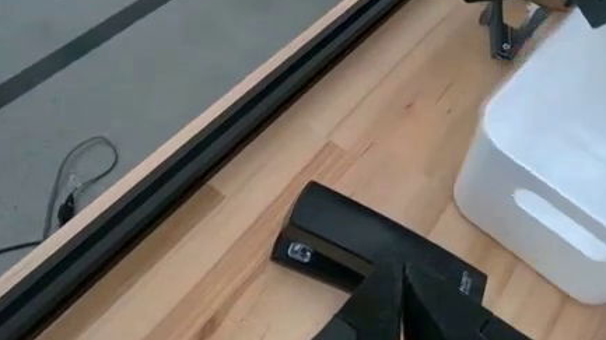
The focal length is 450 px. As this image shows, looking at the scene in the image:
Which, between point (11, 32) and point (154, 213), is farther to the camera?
point (11, 32)

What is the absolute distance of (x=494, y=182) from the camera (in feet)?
0.828

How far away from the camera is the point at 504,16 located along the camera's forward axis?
39.0 centimetres

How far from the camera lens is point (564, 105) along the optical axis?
316 millimetres

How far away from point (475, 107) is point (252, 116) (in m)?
0.168

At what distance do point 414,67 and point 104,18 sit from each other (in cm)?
154.6

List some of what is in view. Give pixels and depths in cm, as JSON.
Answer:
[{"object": "stapler", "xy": [328, 234], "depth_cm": 22.4}, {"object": "small dark clawed remover", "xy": [508, 34], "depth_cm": 37.6}]

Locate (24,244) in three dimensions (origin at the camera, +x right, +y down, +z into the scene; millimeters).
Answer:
(-680, 186, 1194)

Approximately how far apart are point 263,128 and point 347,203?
11.0cm

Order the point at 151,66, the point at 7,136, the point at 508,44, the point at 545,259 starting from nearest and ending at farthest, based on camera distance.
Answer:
the point at 545,259, the point at 508,44, the point at 7,136, the point at 151,66

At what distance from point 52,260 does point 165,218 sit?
62mm

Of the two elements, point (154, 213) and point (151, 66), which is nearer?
point (154, 213)

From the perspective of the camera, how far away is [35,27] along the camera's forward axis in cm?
162.9

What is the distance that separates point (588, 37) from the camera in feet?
0.993

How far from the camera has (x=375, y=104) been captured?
33.9 centimetres

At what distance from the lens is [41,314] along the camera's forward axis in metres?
0.247

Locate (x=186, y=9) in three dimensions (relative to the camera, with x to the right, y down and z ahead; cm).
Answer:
(-39.0, -54.9, 166.2)

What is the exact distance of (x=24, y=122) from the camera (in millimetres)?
1392
